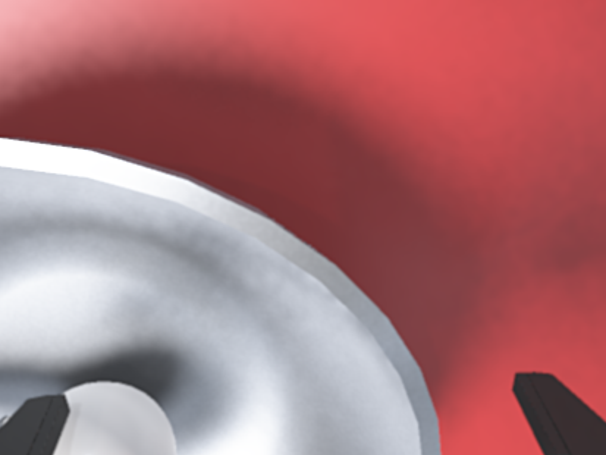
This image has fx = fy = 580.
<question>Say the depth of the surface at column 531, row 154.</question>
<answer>approximately 4.1 inches</answer>
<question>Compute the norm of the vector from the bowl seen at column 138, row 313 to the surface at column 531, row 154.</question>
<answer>approximately 3.0 inches</answer>
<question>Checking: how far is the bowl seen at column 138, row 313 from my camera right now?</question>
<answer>approximately 4.3 inches</answer>
